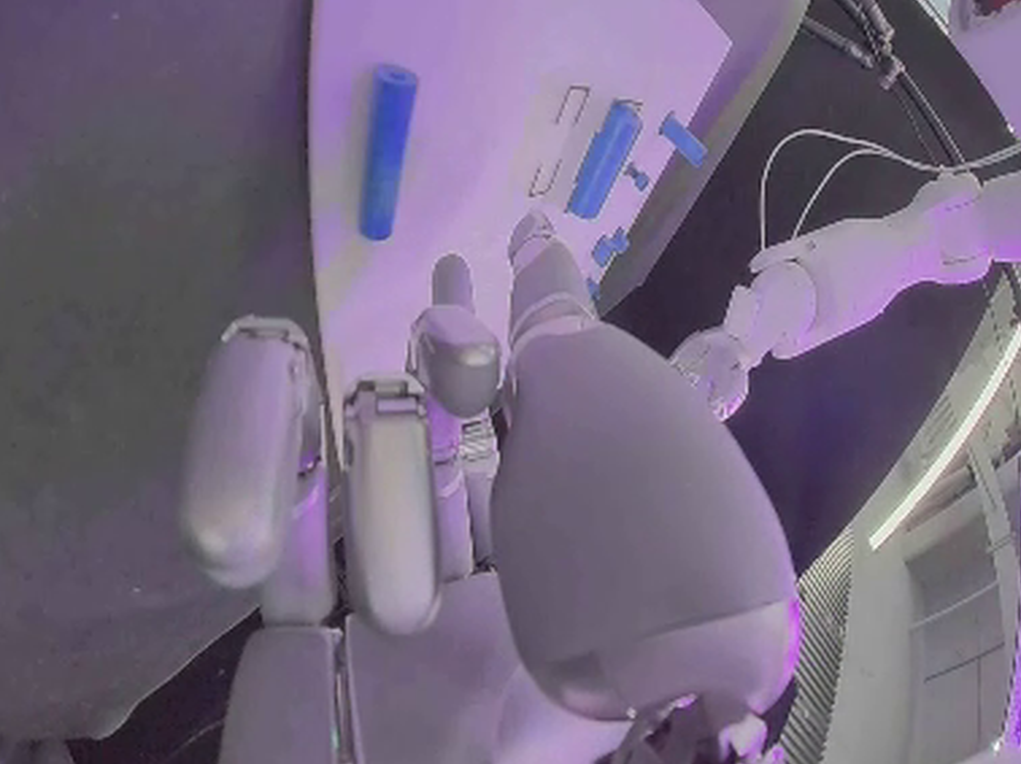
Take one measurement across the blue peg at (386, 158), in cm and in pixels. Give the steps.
Actual span ≈ 5.0 cm
Endpoints: (378, 239), (396, 65)
Span in the image = √((396 - 378)² + (239 - 65)²) = 175 px
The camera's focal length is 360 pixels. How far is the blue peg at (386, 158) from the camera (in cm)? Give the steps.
Depth = focal length · actual span / span in the image = 360 · 5.0 / 175 = 10.3 cm
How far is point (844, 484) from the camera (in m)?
0.848
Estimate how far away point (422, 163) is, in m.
0.138
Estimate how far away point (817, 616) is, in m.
1.193
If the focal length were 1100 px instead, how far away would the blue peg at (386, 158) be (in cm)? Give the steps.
Depth = focal length · actual span / span in the image = 1100 · 5.0 / 175 = 31.4 cm
